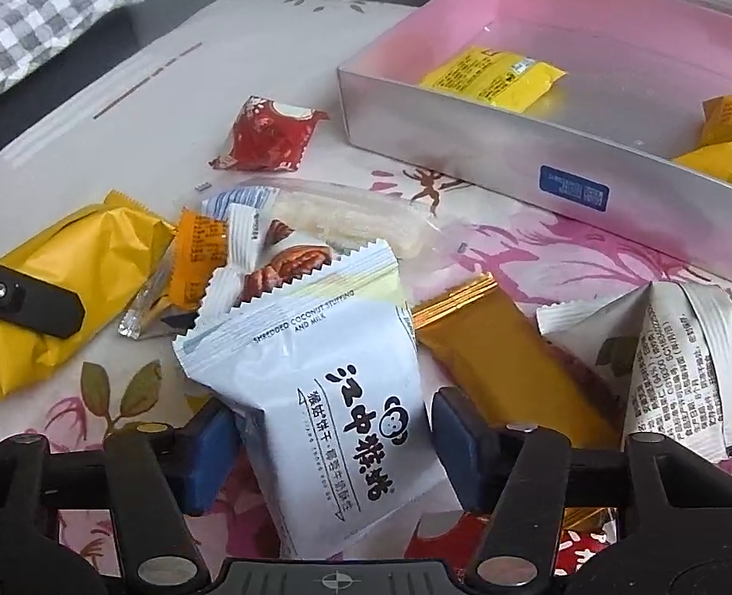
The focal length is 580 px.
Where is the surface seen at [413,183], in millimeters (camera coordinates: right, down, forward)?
(23, -55, 277)

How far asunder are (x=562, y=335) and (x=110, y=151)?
289 millimetres

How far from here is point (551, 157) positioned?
231mm

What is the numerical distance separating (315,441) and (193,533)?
87 millimetres

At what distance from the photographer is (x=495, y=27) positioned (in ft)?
1.24

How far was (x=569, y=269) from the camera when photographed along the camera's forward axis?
23.0cm

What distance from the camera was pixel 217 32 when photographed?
0.42 metres

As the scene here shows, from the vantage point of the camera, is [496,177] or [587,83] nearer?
[496,177]

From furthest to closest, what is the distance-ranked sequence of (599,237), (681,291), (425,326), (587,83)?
(587,83) > (599,237) > (425,326) > (681,291)

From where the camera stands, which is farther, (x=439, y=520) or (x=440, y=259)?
(x=440, y=259)

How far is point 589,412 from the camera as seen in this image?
177mm

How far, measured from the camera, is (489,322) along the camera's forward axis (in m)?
0.20

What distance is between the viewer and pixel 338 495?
0.13 m

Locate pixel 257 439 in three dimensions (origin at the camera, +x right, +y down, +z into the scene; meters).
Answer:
(-0.023, 0.030, 0.120)

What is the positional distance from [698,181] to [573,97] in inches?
5.34

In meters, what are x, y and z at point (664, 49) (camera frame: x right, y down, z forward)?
(0.206, -0.165, 0.332)

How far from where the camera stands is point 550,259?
0.774 ft

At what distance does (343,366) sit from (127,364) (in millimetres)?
140

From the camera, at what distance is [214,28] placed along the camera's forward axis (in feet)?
1.41

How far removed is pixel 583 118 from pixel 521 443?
252 mm

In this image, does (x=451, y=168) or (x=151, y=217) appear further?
(x=451, y=168)

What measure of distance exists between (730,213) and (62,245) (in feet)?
0.86

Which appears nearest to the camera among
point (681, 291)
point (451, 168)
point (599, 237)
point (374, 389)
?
point (374, 389)
